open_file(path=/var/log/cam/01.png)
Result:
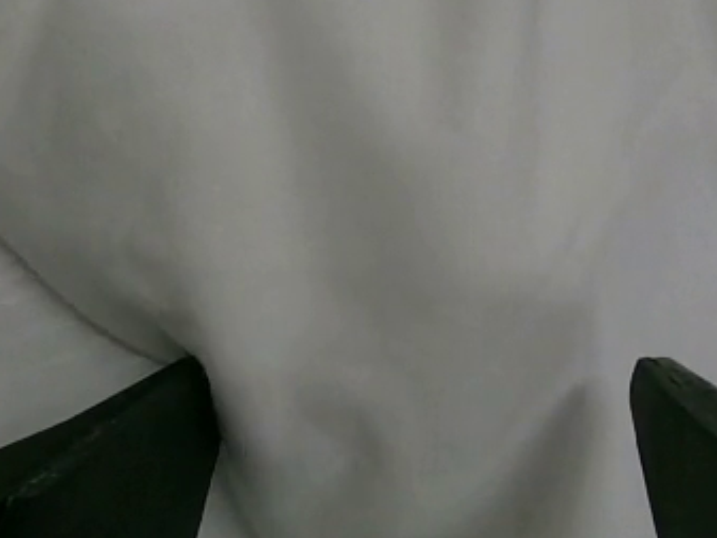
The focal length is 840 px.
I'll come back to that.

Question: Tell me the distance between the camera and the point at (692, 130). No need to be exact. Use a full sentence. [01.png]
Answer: The camera sees the point at (692, 130) at a depth of 179 millimeters.

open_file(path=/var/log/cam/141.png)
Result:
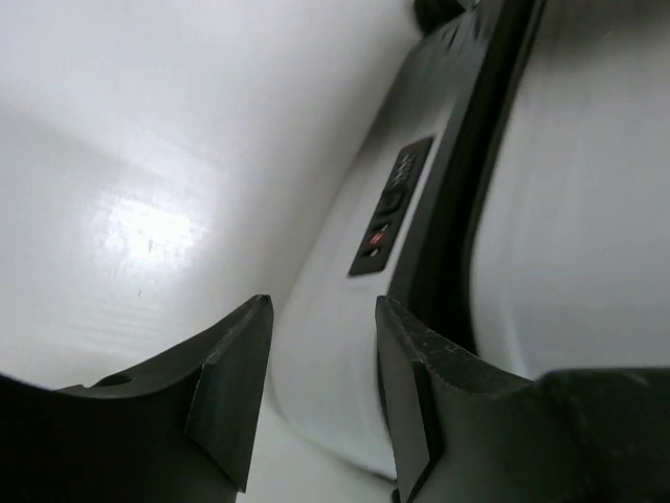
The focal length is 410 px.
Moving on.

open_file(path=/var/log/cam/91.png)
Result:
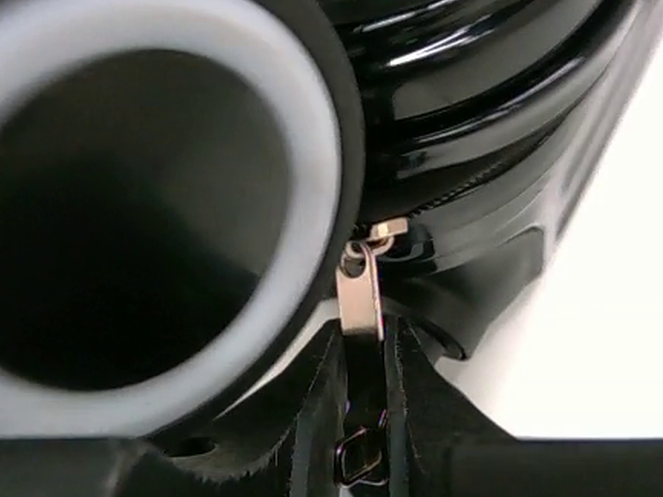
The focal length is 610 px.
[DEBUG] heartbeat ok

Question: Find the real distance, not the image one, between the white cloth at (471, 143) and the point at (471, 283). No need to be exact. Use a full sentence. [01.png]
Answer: Measured in 3D, the distance from the white cloth at (471, 143) to the point at (471, 283) is 26 millimeters.

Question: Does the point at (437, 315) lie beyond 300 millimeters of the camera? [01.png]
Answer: No.

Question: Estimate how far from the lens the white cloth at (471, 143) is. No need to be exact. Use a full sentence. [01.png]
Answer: From where the picture was taken, the white cloth at (471, 143) is about 151 millimeters away.

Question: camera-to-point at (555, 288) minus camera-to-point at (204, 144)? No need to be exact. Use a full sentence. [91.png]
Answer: How much farther the point at (555, 288) is than the point at (204, 144) from the camera: 142 millimeters.

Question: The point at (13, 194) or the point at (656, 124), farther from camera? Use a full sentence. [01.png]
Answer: Out of the point at (13, 194) and the point at (656, 124), the one further from the camera is the point at (656, 124).

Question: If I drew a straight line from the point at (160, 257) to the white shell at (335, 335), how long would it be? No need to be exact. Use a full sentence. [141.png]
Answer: The white shell at (335, 335) lies at a distance from the point at (160, 257) of about 99 millimeters.

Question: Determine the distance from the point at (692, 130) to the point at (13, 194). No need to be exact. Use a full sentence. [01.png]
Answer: Measured point to point, the point at (692, 130) and the point at (13, 194) are 136 millimeters apart.

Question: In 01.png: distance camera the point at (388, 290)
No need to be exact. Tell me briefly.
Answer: The point at (388, 290) is at a depth of 149 millimeters.

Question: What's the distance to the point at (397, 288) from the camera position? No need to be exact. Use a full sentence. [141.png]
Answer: The z-distance from the camera to the point at (397, 288) is 170 millimeters.

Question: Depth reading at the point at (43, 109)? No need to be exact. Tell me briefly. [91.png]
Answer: The point at (43, 109) is at a depth of 65 millimeters.

